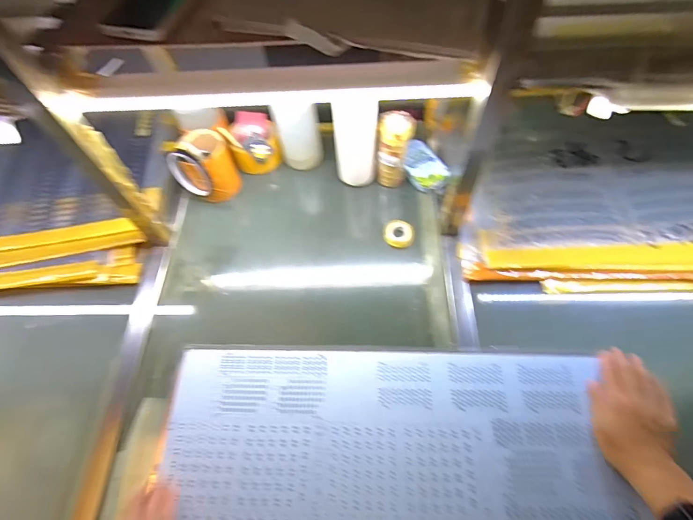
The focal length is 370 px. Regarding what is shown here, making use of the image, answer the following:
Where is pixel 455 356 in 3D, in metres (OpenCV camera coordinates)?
(0.160, 0.142, 0.550)

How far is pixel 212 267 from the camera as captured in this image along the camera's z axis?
0.65m

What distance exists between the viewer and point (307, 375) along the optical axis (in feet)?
1.78

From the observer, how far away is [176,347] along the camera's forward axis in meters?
0.57

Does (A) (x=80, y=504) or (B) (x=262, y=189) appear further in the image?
(B) (x=262, y=189)

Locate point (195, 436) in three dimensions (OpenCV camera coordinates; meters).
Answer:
(-0.206, 0.241, 0.510)

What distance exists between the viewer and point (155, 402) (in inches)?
21.11

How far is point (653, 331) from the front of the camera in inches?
21.61

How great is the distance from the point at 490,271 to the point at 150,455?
1.844 ft

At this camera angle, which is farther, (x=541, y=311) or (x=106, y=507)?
(x=541, y=311)

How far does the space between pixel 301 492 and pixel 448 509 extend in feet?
0.60

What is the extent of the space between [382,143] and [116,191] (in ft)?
1.36

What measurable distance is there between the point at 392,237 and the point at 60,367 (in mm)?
643

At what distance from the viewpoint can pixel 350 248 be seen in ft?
2.24

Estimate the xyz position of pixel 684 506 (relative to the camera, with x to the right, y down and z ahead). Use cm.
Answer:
(33.9, 24.7, 37.5)

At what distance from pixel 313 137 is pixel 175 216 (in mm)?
292

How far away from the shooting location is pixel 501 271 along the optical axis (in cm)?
60.4

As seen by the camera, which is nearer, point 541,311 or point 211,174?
point 211,174

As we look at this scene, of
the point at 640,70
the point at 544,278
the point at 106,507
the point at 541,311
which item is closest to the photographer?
the point at 640,70

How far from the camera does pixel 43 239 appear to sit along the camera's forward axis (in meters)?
0.67

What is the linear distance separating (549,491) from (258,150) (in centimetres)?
67.7

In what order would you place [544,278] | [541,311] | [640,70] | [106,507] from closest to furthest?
[640,70]
[106,507]
[544,278]
[541,311]

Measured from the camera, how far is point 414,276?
2.022ft
